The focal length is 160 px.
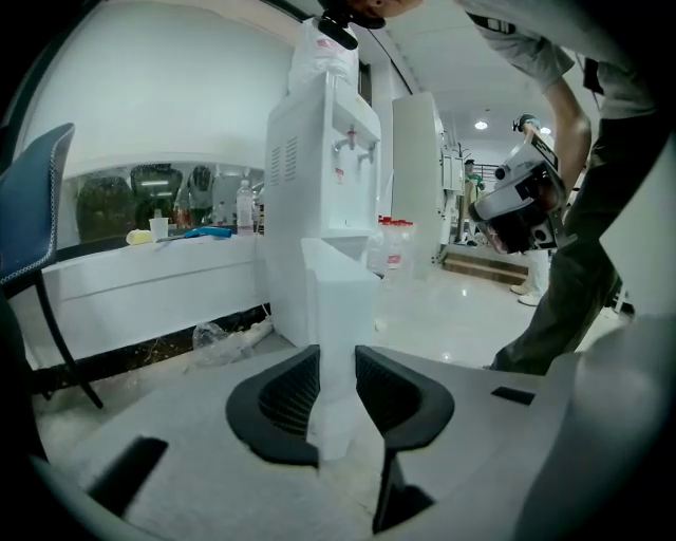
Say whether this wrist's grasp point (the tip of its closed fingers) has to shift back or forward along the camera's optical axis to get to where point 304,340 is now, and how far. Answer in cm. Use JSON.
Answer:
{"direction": "forward", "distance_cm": 37.7}

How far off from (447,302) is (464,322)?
250 mm

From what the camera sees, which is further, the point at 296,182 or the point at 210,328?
the point at 210,328

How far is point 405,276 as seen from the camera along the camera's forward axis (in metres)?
1.293

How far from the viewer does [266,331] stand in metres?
0.578

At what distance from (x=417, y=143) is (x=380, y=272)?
1295 mm

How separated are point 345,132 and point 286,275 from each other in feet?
1.456

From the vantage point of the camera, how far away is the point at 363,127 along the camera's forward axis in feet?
1.260

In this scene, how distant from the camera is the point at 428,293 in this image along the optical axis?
109.8 cm

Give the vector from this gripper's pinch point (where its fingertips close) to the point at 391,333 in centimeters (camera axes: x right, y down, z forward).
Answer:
(22.2, 23.1, 53.7)

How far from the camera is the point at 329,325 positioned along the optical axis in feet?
0.320

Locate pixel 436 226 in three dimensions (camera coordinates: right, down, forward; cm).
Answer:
(85.9, -36.4, 124.3)

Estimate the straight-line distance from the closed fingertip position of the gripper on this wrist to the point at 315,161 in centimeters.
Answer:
36.1

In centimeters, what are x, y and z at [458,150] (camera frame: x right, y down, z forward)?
(192.3, -188.5, 183.1)

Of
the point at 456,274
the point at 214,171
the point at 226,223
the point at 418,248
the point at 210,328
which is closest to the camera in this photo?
the point at 210,328

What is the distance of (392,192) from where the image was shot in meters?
1.424

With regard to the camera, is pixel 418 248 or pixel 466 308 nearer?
pixel 466 308

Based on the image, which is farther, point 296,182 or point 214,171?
point 214,171

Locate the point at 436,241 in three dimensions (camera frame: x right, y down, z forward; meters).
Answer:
(0.908, -0.248, 1.329)

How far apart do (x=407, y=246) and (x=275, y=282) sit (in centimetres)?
107.0

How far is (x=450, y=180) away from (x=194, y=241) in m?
2.277

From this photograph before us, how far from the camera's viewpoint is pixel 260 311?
2.036 ft

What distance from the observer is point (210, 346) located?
0.410 m

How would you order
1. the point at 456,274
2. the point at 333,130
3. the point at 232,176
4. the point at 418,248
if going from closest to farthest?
the point at 333,130, the point at 232,176, the point at 418,248, the point at 456,274

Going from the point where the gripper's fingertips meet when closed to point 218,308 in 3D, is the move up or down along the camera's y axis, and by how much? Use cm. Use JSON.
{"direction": "down", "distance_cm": 9.0}

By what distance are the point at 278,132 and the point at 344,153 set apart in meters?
0.214

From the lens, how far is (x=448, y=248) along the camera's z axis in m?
2.106
